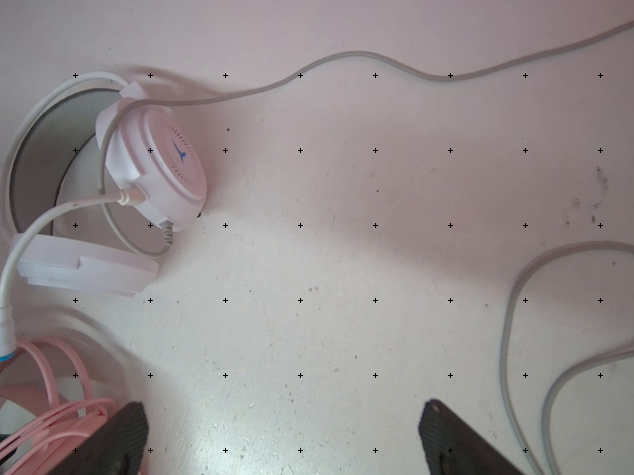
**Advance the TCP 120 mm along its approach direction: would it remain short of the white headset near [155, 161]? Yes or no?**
Yes.

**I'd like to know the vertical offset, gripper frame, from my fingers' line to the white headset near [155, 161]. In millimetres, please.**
Up: 50 mm.

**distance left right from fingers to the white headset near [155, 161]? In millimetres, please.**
Left: 88 mm.

